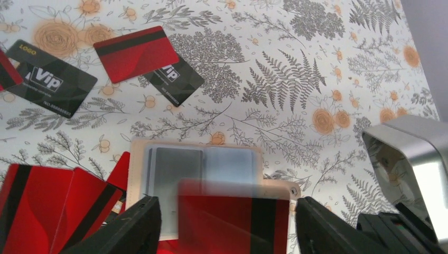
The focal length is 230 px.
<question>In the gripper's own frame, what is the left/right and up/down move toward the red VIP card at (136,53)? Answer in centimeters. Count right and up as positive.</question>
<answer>(-11.3, 3.5)</answer>
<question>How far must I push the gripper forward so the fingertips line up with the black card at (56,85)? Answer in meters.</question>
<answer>0.162</answer>
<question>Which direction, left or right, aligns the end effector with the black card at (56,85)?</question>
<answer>left</answer>
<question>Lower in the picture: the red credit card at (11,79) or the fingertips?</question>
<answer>the fingertips</answer>
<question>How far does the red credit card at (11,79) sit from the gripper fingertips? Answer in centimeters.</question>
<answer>26.8</answer>
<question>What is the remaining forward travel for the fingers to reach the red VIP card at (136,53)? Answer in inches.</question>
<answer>8.5</answer>
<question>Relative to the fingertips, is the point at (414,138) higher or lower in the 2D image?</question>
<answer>higher</answer>
